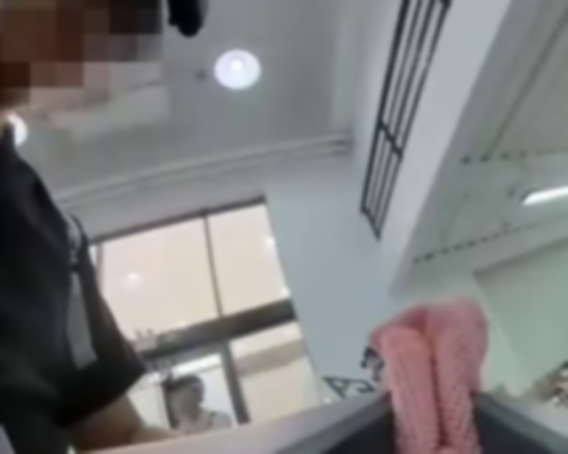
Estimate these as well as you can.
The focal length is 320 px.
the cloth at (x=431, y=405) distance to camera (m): 0.08
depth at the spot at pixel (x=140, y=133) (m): 4.96
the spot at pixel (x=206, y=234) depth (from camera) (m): 5.33
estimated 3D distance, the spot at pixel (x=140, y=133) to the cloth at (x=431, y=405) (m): 5.51
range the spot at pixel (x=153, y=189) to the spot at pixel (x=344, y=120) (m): 3.13
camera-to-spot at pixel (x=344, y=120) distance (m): 5.03
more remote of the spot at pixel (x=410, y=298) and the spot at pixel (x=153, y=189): spot at pixel (x=153, y=189)
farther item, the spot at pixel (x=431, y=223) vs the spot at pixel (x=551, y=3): spot at pixel (x=431, y=223)
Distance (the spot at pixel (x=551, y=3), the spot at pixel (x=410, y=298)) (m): 3.60
